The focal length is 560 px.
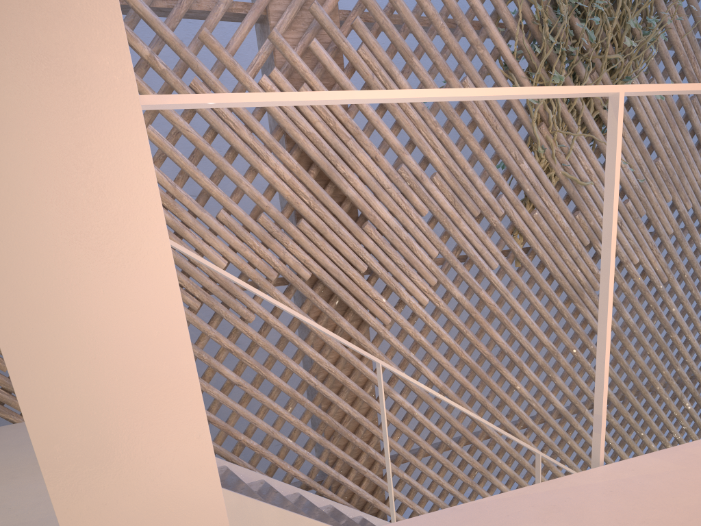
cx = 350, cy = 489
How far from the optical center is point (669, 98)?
8.02ft

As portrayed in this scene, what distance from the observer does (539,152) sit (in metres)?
2.23

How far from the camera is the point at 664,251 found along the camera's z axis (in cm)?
434

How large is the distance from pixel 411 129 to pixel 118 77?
1835 millimetres

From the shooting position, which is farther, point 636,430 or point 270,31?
point 636,430

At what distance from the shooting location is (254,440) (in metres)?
3.64

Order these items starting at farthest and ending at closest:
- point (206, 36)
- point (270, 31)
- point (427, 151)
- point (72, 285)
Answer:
1. point (427, 151)
2. point (270, 31)
3. point (206, 36)
4. point (72, 285)

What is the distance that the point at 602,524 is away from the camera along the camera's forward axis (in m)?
0.68

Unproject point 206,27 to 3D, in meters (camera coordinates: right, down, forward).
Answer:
(-0.42, -1.35, 1.65)

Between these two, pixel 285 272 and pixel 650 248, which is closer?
pixel 285 272

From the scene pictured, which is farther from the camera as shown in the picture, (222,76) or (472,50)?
(222,76)

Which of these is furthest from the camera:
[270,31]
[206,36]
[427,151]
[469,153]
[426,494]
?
[469,153]

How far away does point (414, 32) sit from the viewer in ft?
6.16

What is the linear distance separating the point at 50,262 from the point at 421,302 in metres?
1.88

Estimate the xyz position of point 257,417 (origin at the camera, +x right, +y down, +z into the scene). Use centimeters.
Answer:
(-33, -26, 200)

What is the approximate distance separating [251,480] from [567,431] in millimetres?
1685

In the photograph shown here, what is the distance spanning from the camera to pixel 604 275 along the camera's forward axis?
768 millimetres

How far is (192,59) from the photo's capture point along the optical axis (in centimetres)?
161

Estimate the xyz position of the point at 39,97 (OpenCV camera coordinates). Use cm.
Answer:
(-23, -29, 41)

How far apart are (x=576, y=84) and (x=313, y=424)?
170cm

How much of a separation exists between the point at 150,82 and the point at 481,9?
1784mm

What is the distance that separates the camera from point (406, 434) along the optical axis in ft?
7.59

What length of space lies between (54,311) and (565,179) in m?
2.44
